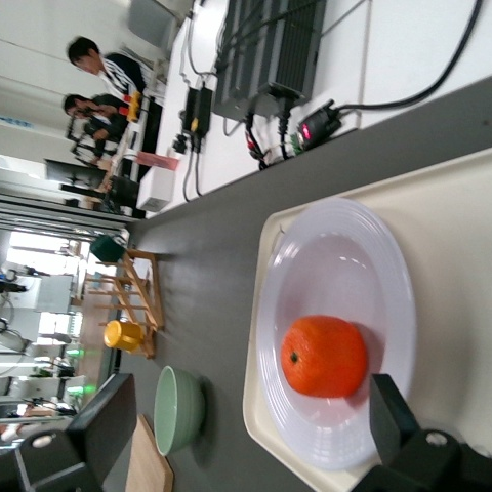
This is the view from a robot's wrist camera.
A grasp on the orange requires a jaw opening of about 7 cm.
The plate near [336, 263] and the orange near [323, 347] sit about 11 cm from each other.
